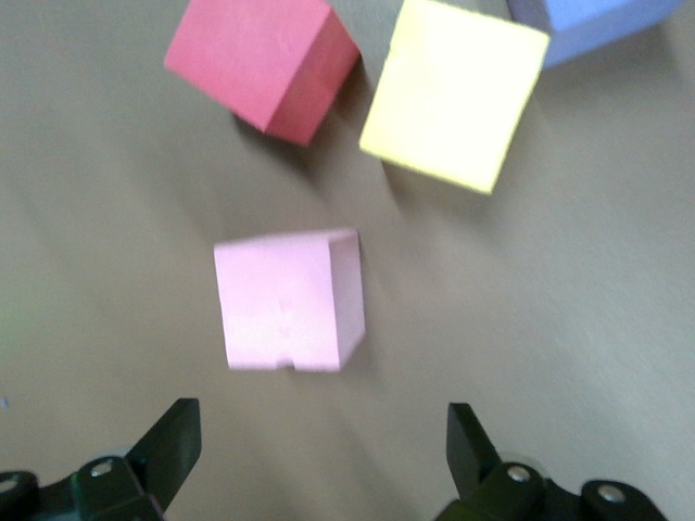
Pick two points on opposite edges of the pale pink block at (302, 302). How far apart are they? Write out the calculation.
True span ≈ 7.7 cm
Edge pixels: (222, 311), (362, 297)
Apparent span = √((362 − 222)² + (311 − 297)²) = 141 px
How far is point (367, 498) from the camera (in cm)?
27.7
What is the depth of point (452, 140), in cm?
17.0
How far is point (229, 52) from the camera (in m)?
0.184
